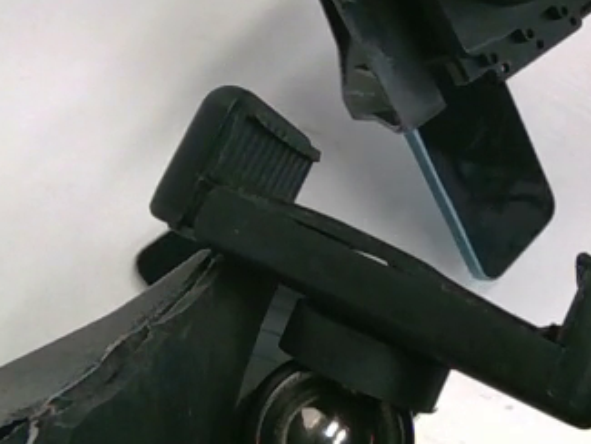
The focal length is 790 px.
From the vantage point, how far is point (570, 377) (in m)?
0.097

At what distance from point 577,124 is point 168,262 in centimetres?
22.4

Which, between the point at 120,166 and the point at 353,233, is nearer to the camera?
the point at 353,233

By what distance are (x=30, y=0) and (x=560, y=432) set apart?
360 mm

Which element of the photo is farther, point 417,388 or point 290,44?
point 290,44

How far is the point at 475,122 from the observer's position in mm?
314

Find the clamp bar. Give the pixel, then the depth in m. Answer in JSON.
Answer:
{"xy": [413, 304], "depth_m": 0.106}

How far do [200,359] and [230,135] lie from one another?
0.116 feet

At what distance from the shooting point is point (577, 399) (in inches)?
3.83

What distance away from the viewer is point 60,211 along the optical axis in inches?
16.26

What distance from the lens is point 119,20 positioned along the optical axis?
17.79 inches

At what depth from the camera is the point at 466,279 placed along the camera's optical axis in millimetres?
388

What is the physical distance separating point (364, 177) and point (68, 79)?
0.541 ft

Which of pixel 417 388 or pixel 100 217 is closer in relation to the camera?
pixel 417 388

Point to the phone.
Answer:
(479, 175)

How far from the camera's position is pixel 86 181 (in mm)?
418

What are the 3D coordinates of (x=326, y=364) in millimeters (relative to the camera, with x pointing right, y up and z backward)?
(5, -20, -112)

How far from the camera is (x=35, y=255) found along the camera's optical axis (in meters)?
0.406

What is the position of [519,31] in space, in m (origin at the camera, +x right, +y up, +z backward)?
(0.078, 0.067, -0.265)
